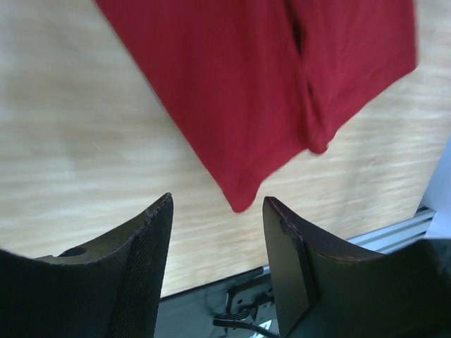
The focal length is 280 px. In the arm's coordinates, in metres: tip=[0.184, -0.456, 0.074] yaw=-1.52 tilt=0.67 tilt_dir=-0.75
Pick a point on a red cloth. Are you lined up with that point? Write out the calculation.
Red cloth: at (258, 80)
Going straight down, the gripper lands at: (177, 164)
Gap right in the picture ≈ 0.065 m
Gap up in the picture ≈ 0.054 m
Picture right, in the arm's axes = (cos(yaw), sin(yaw)) = (cos(-1.52), sin(-1.52)) = (0.051, -0.999)
Picture up, in the arm's axes = (-sin(yaw), cos(yaw)) = (0.999, 0.051)
Move = gap right × picture right + gap up × picture up = 0.065 × (0.051, -0.999) + 0.054 × (0.999, 0.051) = (0.057, -0.062) m
Target = tip + move = (0.184, -0.456) + (0.057, -0.062) = (0.241, -0.518) m
Length of the move = √(0.057² + (-0.062)²) = 0.084 m
Lined up (within 0.02 m)? 0.084 ≥ 0.02, so no
